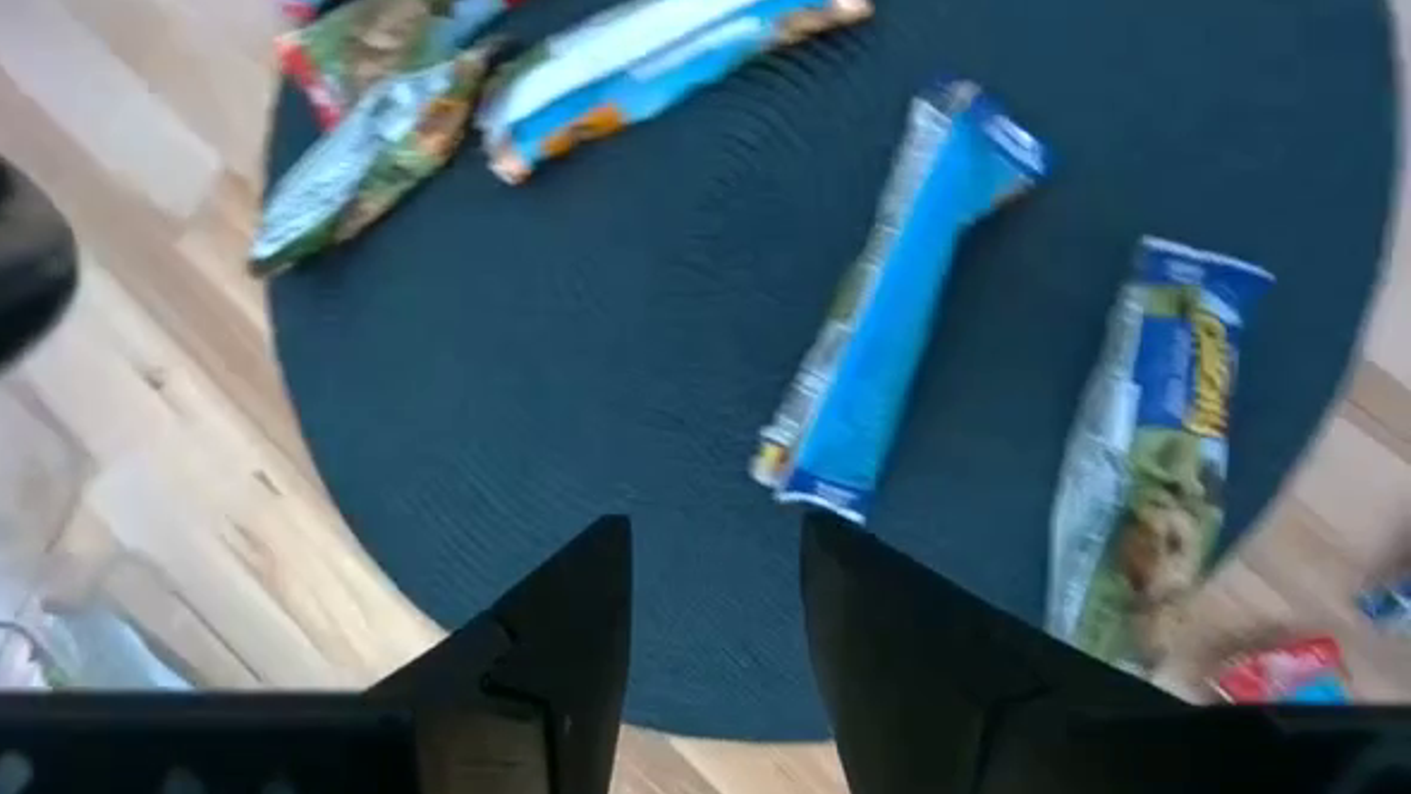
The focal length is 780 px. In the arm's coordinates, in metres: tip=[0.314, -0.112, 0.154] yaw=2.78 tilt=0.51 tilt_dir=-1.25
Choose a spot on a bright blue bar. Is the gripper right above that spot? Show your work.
Bright blue bar: pixel (898, 302)
Where the gripper would land: (838, 491)
Gap right in the picture ~ 0.019 m
Gap up in the picture ~ 0.059 m
Picture right, in the arm's axes = (cos(yaw), sin(yaw)) = (cos(2.78), sin(2.78)) = (-0.935, 0.354)
Picture up, in the arm's axes = (-sin(yaw), cos(yaw)) = (-0.354, -0.935)
Move = gap right * picture right + gap up * picture up = 0.019 * (-0.935, 0.354) + 0.059 * (-0.354, -0.935) = (-0.039, -0.048) m
New position = tip + move = (0.314, -0.112) + (-0.039, -0.048) = (0.275, -0.160) m
Length of the move = sqrt((-0.039)**2 + (-0.048)**2) = 0.062 m
Lined up (within 0.02 m)? 0.062 >= 0.02, so no
